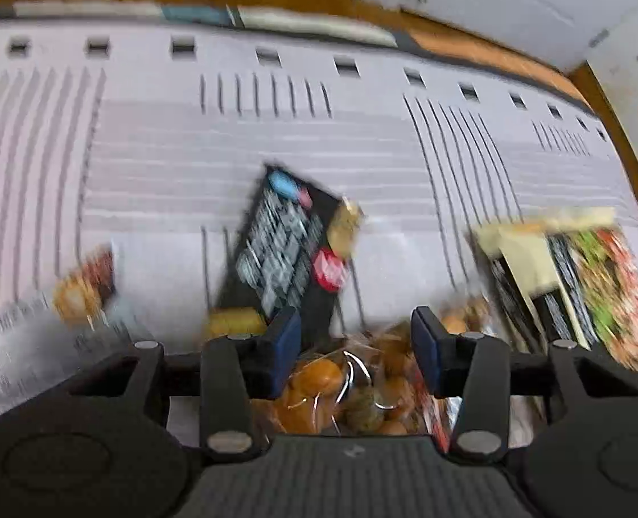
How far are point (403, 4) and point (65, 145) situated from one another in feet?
3.92

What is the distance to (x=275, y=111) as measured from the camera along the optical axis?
0.24m

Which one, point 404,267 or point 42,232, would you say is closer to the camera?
point 42,232

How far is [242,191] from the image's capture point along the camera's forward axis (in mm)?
213

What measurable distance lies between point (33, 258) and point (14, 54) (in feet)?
0.45

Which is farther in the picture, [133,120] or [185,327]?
[133,120]

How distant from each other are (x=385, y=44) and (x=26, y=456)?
341 mm

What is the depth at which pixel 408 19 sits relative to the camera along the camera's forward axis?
110.2cm

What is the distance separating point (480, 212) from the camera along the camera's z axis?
0.27 meters

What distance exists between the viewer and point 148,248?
0.19m

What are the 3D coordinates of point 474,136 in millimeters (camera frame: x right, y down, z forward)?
(116, -91, 295)

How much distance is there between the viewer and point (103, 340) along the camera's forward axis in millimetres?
144

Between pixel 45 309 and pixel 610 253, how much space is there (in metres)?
0.32

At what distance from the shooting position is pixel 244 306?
7.03 inches

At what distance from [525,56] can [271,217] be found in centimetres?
155.1

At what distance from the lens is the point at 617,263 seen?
0.797 feet

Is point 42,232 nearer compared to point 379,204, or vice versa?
point 42,232

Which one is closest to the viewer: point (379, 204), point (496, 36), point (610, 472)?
point (610, 472)

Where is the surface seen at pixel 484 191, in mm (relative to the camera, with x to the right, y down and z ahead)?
(113, -46, 274)

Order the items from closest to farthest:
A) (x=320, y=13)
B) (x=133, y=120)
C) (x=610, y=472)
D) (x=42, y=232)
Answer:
(x=610, y=472)
(x=42, y=232)
(x=133, y=120)
(x=320, y=13)

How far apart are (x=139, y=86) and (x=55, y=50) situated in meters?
0.07

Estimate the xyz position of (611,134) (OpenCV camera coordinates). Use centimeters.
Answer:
(111.6, -45.9, 129.6)

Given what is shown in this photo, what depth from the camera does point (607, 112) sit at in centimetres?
129.7
